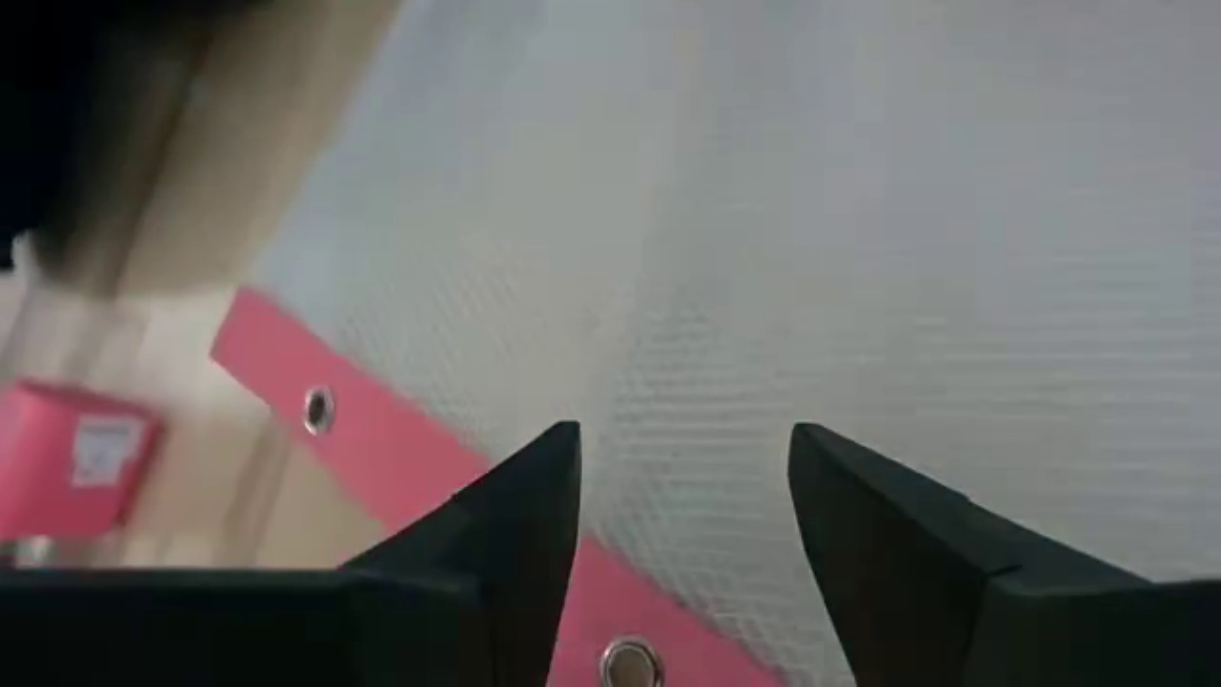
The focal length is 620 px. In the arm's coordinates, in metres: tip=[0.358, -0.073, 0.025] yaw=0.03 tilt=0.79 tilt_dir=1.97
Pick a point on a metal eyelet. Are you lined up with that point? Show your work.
Metal eyelet: pixel (630, 649)
Going straight down, the gripper lands at: (715, 486)
Error right in the picture ≈ -0.021 m
Error up in the picture ≈ -0.034 m
Picture right, in the arm's axes = (cos(yaw), sin(yaw)) = (cos(0.03), sin(0.03)) = (1.000, 0.030)
Picture up, in the arm's axes = (-sin(yaw), cos(yaw)) = (-0.030, 1.000)
Move = error right × picture right + error up × picture up = -0.021 × (1.000, 0.030) + (-0.034) × (-0.030, 1.000) = (-0.020, -0.035) m
New position = tip + move = (0.358, -0.073) + (-0.020, -0.035) = (0.338, -0.108) m
Length of the move = √((-0.020)² + (-0.035)²) = 0.040 m
Lined up (within 0.02 m)? 0.040 ≥ 0.02, so no
